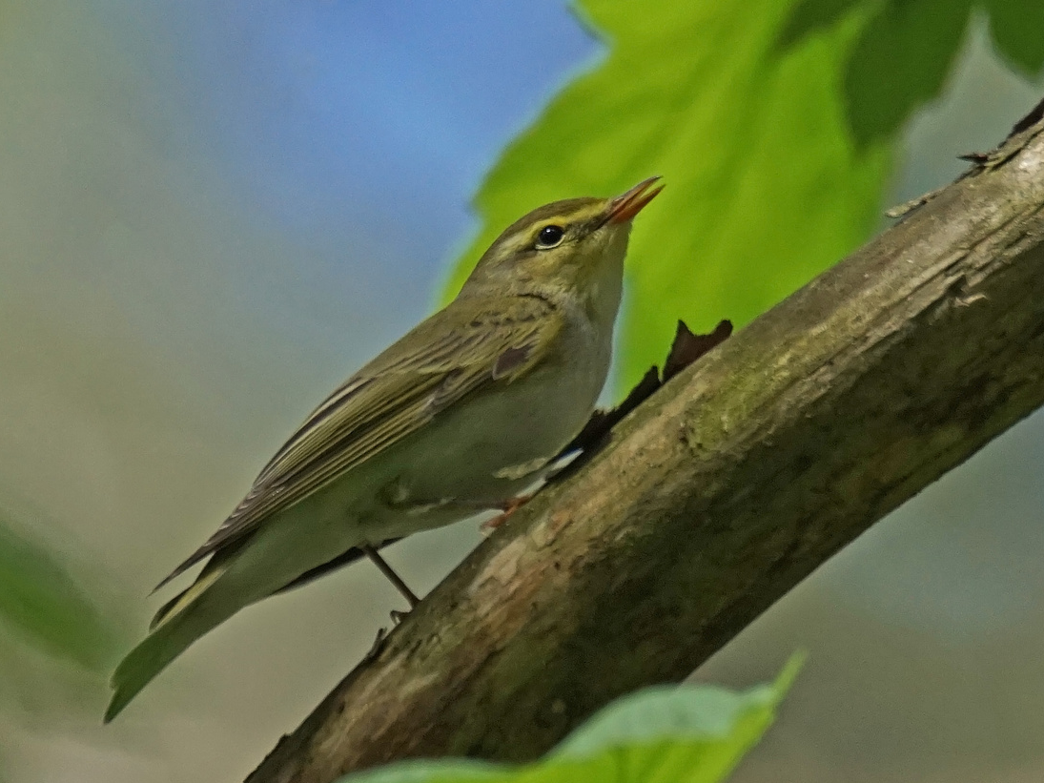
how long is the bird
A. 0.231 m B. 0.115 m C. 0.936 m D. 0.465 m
B
